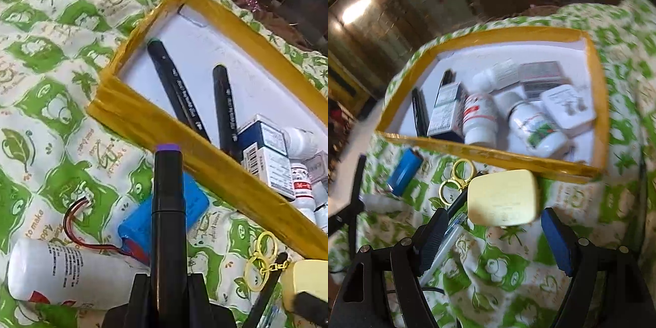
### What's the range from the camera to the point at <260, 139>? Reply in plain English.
The point at <260, 139> sits 9.3 in from the camera.

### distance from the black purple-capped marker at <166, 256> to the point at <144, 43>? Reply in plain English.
The direct distance between the black purple-capped marker at <166, 256> and the point at <144, 43> works out to 8.4 in.

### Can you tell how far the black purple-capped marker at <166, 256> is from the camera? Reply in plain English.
In camera coordinates, the black purple-capped marker at <166, 256> has a depth of 4.3 in.

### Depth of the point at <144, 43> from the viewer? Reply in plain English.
The distance from the camera to the point at <144, 43> is 10.3 in.

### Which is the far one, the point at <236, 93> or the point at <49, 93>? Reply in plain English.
Of the point at <236, 93> and the point at <49, 93>, the camera is farther from the point at <236, 93>.

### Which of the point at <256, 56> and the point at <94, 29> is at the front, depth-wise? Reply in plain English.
Comparing the point at <256, 56> and the point at <94, 29>, the smaller distance from the camera belongs to the point at <94, 29>.

